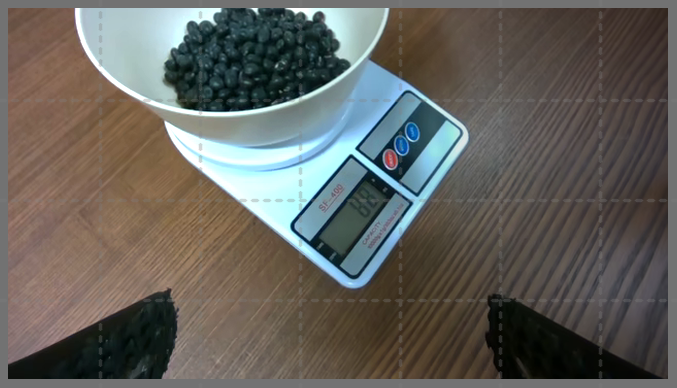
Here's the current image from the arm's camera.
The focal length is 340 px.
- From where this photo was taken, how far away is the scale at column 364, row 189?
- Roughly 232 mm.
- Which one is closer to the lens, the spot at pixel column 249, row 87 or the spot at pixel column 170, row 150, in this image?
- The spot at pixel column 249, row 87.
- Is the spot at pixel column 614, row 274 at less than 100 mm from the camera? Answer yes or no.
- No.
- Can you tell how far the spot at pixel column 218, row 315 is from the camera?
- Roughly 219 mm.
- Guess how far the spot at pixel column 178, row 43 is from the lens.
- Roughly 239 mm.
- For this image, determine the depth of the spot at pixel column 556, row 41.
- Roughly 313 mm.
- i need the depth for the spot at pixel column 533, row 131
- Roughly 277 mm.
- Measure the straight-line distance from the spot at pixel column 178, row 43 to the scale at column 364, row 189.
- Roughly 169 mm.
